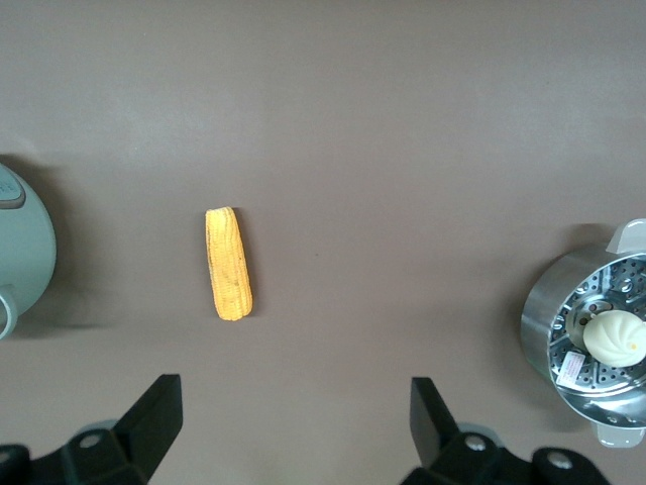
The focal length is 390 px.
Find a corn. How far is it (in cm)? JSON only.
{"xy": [229, 264], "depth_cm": 52.3}
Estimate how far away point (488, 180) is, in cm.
53.5
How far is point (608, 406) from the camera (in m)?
0.571
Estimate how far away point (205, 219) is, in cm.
55.4
